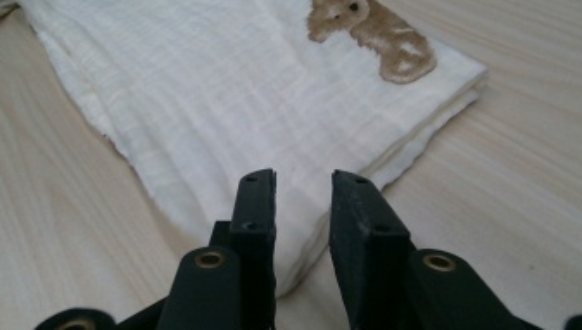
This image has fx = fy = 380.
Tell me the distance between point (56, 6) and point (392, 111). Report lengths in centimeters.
24.1 cm
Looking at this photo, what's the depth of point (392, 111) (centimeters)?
17.0 cm
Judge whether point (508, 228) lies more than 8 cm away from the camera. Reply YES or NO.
YES
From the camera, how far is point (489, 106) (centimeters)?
16.9 cm
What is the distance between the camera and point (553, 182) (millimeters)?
146 mm
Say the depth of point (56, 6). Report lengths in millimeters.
252 mm
